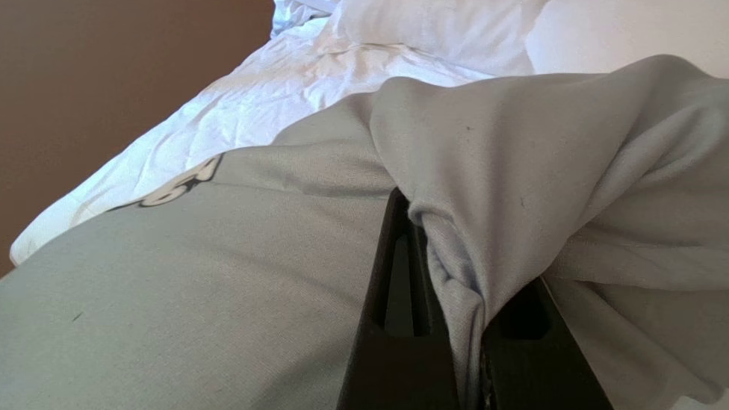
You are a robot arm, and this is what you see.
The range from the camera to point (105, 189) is 1.07 metres.
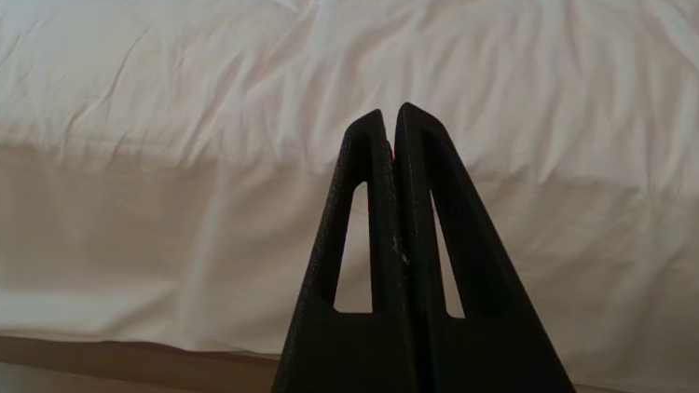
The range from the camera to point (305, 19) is 0.49 metres.
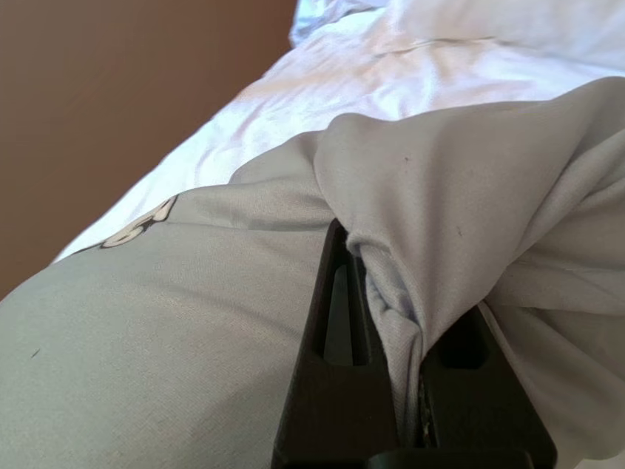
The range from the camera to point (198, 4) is 1.87 metres.
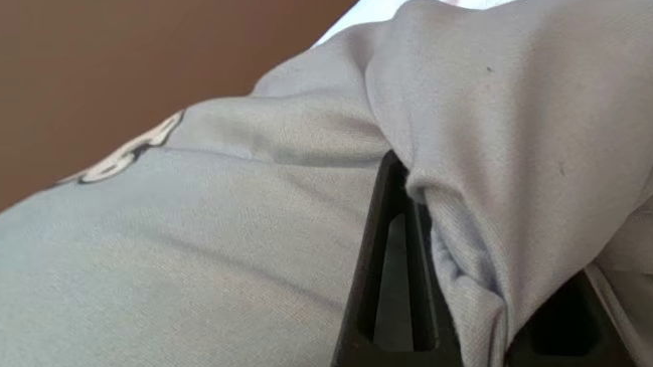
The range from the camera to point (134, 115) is 1.56 metres.
